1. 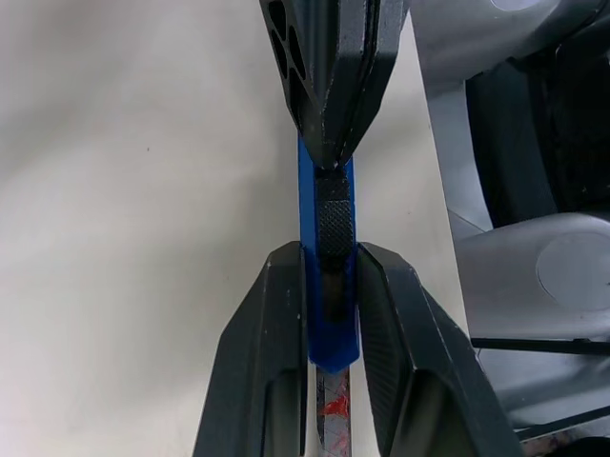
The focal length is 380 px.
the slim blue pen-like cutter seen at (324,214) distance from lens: 95 millimetres
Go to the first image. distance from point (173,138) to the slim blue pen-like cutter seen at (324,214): 54 millimetres
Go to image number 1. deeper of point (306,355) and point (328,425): Point (328,425)
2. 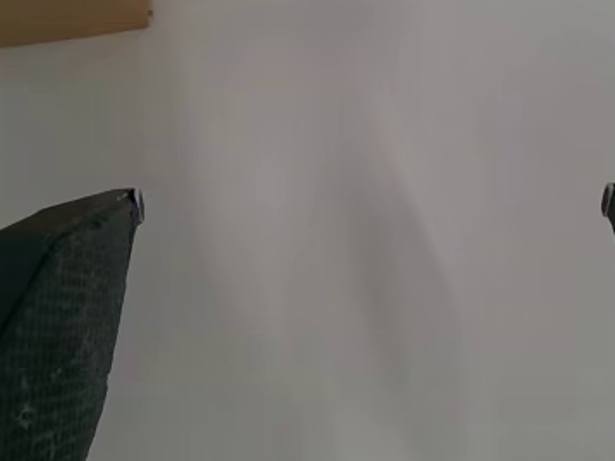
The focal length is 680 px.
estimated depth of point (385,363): 152 millimetres
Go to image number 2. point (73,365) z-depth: 79 millimetres
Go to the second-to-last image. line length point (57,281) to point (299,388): 80 millimetres
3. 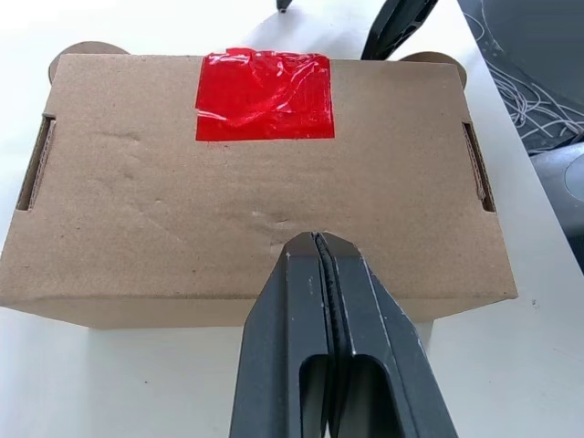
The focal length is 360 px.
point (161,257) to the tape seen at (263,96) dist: 66 millimetres
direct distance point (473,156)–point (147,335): 134 millimetres
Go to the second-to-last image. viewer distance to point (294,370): 152 millimetres
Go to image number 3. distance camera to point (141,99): 126 millimetres
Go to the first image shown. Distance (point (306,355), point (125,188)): 78 millimetres
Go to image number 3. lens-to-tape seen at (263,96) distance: 127 millimetres
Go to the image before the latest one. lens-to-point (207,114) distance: 201 millimetres
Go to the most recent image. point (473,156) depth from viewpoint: 124 millimetres
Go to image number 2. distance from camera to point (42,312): 71 millimetres
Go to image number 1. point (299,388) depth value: 62 millimetres
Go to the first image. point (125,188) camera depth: 110 millimetres
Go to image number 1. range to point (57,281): 104 millimetres
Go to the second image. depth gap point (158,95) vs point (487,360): 55 millimetres
